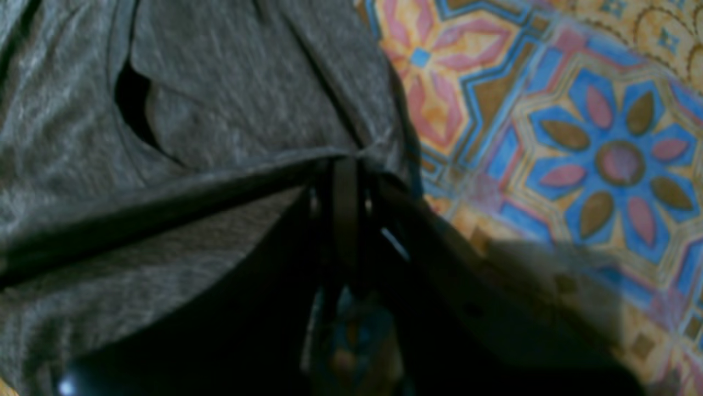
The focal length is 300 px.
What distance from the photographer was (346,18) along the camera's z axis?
0.141 meters

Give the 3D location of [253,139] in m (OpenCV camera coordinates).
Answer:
(-0.043, -0.026, 0.133)

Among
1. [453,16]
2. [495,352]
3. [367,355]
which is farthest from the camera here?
[453,16]

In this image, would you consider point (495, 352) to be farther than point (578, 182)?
No

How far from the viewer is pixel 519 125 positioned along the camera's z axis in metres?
0.127

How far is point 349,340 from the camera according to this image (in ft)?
0.359

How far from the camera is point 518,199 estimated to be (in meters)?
0.123

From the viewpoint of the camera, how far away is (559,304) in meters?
0.115

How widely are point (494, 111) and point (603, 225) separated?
62 mm

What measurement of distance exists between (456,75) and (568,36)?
50 mm

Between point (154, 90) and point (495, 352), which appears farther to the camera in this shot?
point (154, 90)

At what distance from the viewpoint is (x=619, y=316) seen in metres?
0.112

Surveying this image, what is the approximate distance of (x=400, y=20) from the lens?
5.58 inches

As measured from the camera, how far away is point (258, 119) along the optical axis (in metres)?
0.134

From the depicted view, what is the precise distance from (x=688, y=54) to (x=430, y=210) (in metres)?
0.124

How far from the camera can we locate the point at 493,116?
0.424 feet

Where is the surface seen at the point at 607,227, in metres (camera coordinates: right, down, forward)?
(0.100, 0.011, 0.117)

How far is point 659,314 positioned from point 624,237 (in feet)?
0.098

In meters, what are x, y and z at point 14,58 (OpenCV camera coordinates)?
(-0.184, -0.076, 0.160)

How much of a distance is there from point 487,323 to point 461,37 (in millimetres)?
128

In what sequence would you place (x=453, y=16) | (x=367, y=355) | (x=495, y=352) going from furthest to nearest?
(x=453, y=16)
(x=367, y=355)
(x=495, y=352)

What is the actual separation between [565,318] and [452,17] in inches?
5.36

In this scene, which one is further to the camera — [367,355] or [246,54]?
[246,54]
